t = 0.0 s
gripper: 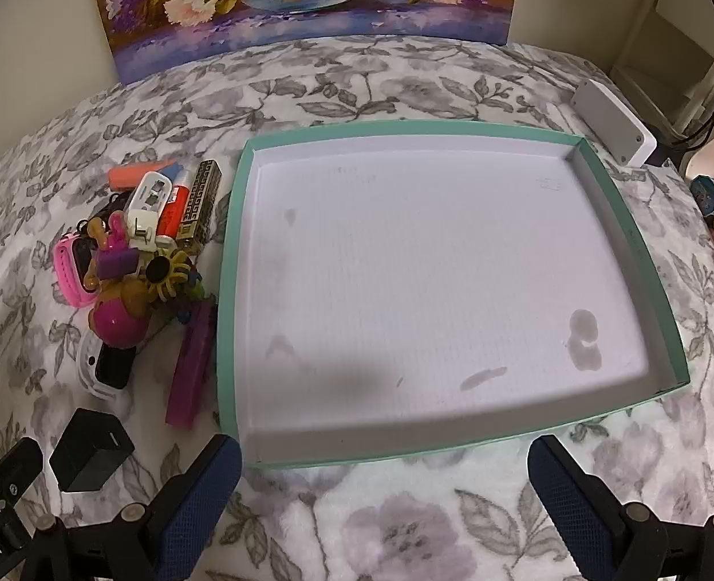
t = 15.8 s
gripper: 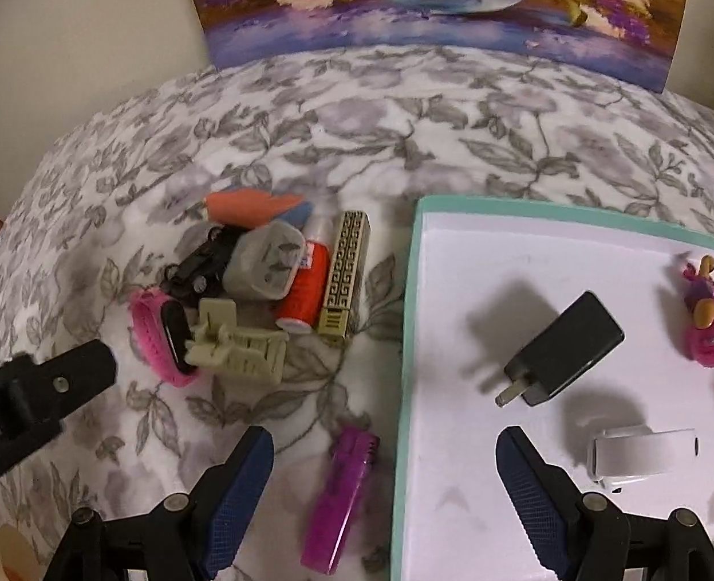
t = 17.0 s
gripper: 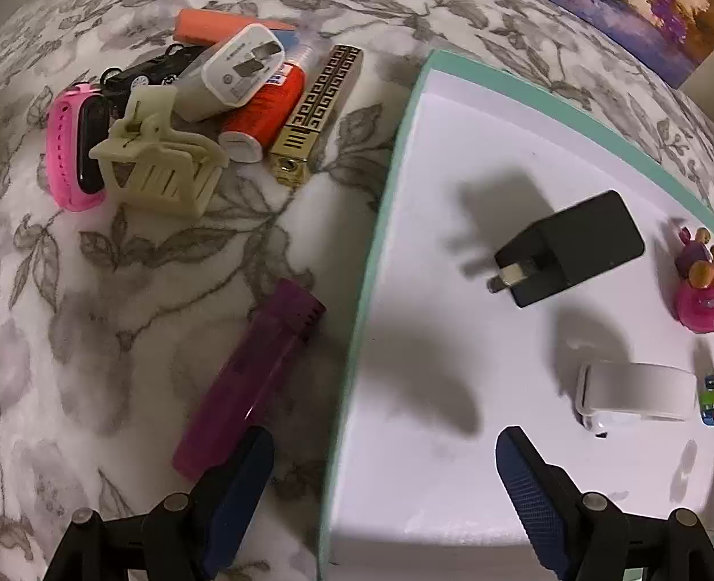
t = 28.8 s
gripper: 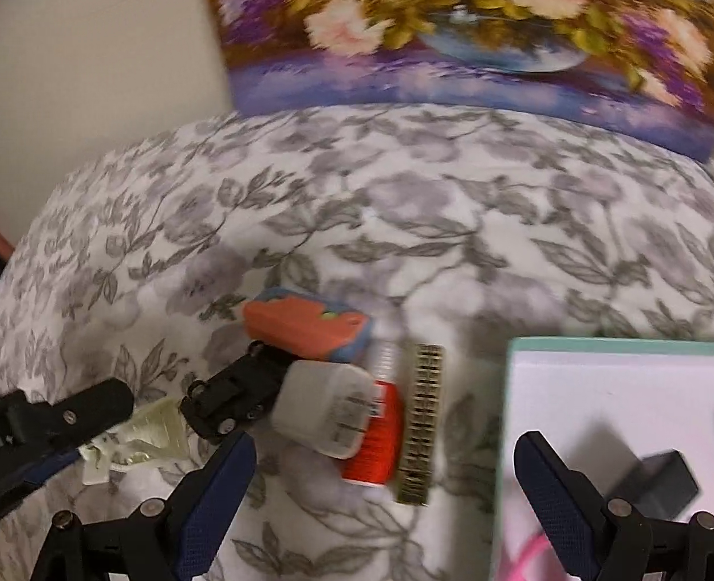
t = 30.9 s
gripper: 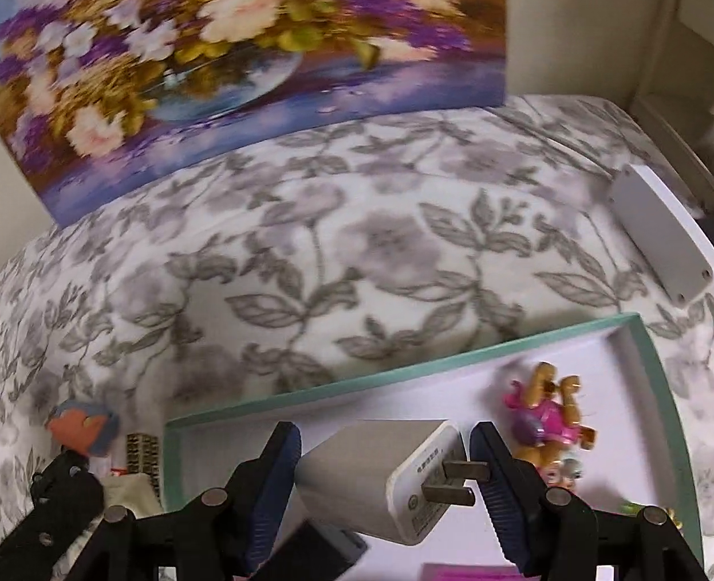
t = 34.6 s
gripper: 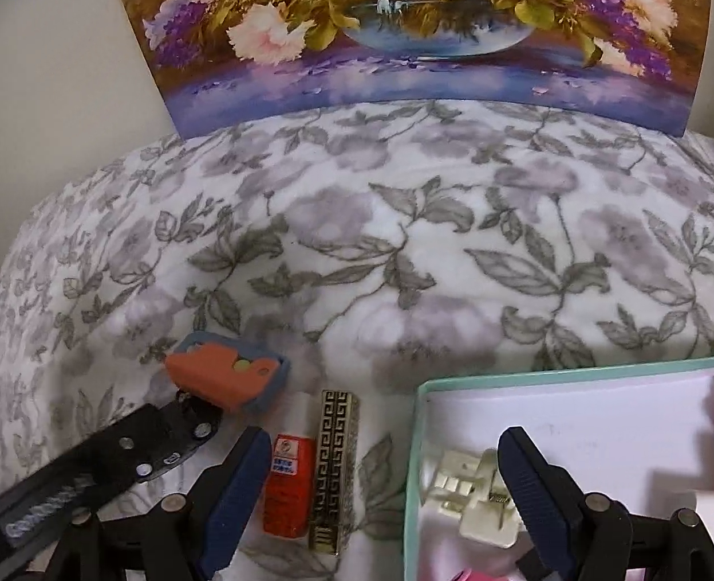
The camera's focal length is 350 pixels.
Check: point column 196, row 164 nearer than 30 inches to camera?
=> yes
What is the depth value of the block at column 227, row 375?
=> From the lens, the block at column 227, row 375 is about 6.9 inches away.
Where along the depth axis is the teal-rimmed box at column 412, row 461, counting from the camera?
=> From the viewpoint of this photo, the teal-rimmed box at column 412, row 461 is 5.1 inches away.
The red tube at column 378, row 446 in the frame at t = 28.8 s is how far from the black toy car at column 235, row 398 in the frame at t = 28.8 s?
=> Taking depth into account, the black toy car at column 235, row 398 in the frame at t = 28.8 s and the red tube at column 378, row 446 in the frame at t = 28.8 s are 3.1 inches apart.
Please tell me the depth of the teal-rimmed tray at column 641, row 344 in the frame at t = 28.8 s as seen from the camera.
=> The teal-rimmed tray at column 641, row 344 in the frame at t = 28.8 s lies at roughly 5.6 inches from the camera.
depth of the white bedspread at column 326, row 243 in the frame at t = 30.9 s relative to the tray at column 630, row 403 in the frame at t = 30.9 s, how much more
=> Measured from the camera, the white bedspread at column 326, row 243 in the frame at t = 30.9 s sits behind the tray at column 630, row 403 in the frame at t = 30.9 s by 3.7 inches.
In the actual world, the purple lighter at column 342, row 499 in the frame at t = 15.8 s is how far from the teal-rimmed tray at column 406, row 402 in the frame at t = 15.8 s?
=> The 3D distance between the purple lighter at column 342, row 499 in the frame at t = 15.8 s and the teal-rimmed tray at column 406, row 402 in the frame at t = 15.8 s comes to 2.4 inches.
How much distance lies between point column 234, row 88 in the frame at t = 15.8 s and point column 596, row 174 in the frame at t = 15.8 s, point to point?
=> The estimated distance from point column 596, row 174 in the frame at t = 15.8 s to point column 234, row 88 in the frame at t = 15.8 s is 15.4 inches.
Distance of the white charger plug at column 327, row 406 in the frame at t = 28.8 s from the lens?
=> The camera is separated from the white charger plug at column 327, row 406 in the frame at t = 28.8 s by 5.7 inches.
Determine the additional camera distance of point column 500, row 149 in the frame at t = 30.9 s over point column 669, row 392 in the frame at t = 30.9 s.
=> The additional distance from the camera to point column 500, row 149 in the frame at t = 30.9 s, beyond point column 669, row 392 in the frame at t = 30.9 s, is 5.8 inches.
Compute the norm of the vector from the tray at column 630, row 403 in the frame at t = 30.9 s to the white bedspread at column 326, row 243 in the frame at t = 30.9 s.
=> Straight-line distance, the tray at column 630, row 403 in the frame at t = 30.9 s to the white bedspread at column 326, row 243 in the frame at t = 30.9 s: 9.2 inches.
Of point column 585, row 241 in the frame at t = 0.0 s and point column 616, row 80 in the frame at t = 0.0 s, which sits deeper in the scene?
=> Between point column 616, row 80 in the frame at t = 0.0 s and point column 585, row 241 in the frame at t = 0.0 s, the one that lies farther from the camera is point column 616, row 80 in the frame at t = 0.0 s.
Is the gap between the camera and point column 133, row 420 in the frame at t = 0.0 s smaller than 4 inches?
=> no
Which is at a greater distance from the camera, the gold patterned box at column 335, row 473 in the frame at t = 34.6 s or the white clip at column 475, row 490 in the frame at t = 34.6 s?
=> Out of the gold patterned box at column 335, row 473 in the frame at t = 34.6 s and the white clip at column 475, row 490 in the frame at t = 34.6 s, the one further from the camera is the gold patterned box.
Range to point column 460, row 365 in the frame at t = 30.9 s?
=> The depth of point column 460, row 365 in the frame at t = 30.9 s is 6.8 inches.
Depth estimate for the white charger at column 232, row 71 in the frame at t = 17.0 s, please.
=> From where the picture was taken, the white charger at column 232, row 71 in the frame at t = 17.0 s is about 4.7 inches away.
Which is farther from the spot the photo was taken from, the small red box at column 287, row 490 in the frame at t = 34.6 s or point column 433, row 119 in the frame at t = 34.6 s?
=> Checking the small red box at column 287, row 490 in the frame at t = 34.6 s against point column 433, row 119 in the frame at t = 34.6 s, the farther from the camera turns out to be point column 433, row 119 in the frame at t = 34.6 s.
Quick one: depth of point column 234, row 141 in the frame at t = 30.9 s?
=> The estimated depth of point column 234, row 141 in the frame at t = 30.9 s from the camera is 13.2 inches.
